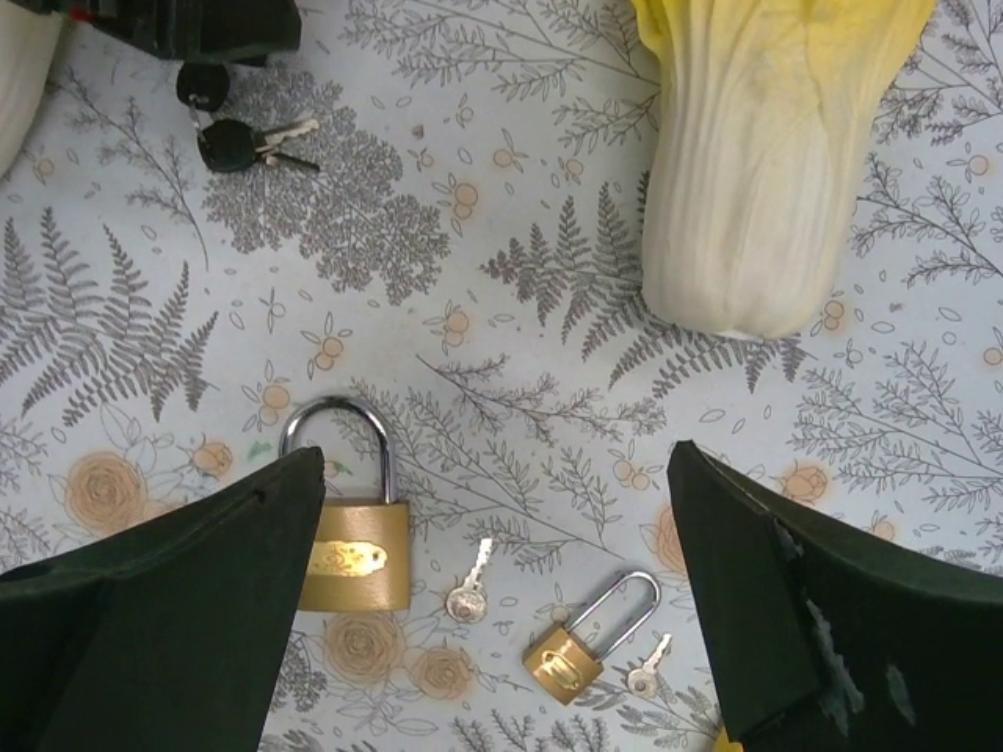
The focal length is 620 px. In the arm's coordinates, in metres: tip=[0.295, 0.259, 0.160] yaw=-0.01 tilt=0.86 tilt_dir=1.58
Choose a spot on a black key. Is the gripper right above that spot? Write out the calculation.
Black key: at (204, 85)
Going straight down, the gripper lands at: (509, 419)
Offset right in the image: about -0.137 m
Offset up in the image: about 0.152 m
Image right, in the arm's axes = (cos(yaw), sin(yaw)) = (cos(-0.01), sin(-0.01)) = (1.000, -0.010)
Image up, in the arm's axes = (-sin(yaw), cos(yaw)) = (0.010, 1.000)
Move = offset right * image right + offset up * image up = -0.137 * (1.000, -0.010) + 0.152 * (0.010, 1.000) = (-0.135, 0.153) m
Target = tip + move = (0.295, 0.259) + (-0.135, 0.153) = (0.160, 0.412) m
Length of the move = sqrt((-0.135)^2 + 0.153^2) = 0.204 m
Lined up (within 0.02 m)? 0.204 >= 0.02, so no
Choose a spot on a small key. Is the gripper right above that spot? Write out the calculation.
Small key: at (643, 680)
Going straight down, the gripper lands at: (509, 419)
Offset right in the image: about 0.064 m
Offset up in the image: about -0.128 m
Image right, in the arm's axes = (cos(yaw), sin(yaw)) = (cos(-0.01), sin(-0.01)) = (1.000, -0.010)
Image up, in the arm's axes = (-sin(yaw), cos(yaw)) = (0.010, 1.000)
Move = offset right * image right + offset up * image up = 0.064 * (1.000, -0.010) + (-0.128) * (0.010, 1.000) = (0.063, -0.129) m
Target = tip + move = (0.295, 0.259) + (0.063, -0.129) = (0.358, 0.130) m
Length of the move = sqrt(0.063^2 + (-0.129)^2) = 0.144 m
Lined up (within 0.02 m)? 0.144 >= 0.02, so no
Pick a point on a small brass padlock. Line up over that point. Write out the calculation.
Small brass padlock: at (558, 661)
Going straight down, the gripper lands at: (509, 419)
Offset right in the image: about 0.023 m
Offset up in the image: about -0.114 m
Image right, in the arm's axes = (cos(yaw), sin(yaw)) = (cos(-0.01), sin(-0.01)) = (1.000, -0.010)
Image up, in the arm's axes = (-sin(yaw), cos(yaw)) = (0.010, 1.000)
Move = offset right * image right + offset up * image up = 0.023 * (1.000, -0.010) + (-0.114) * (0.010, 1.000) = (0.022, -0.114) m
Target = tip + move = (0.295, 0.259) + (0.022, -0.114) = (0.317, 0.145) m
Length of the move = sqrt(0.022^2 + (-0.114)^2) = 0.116 m
Already lined up (within 0.02 m)? 0.116 >= 0.02, so no
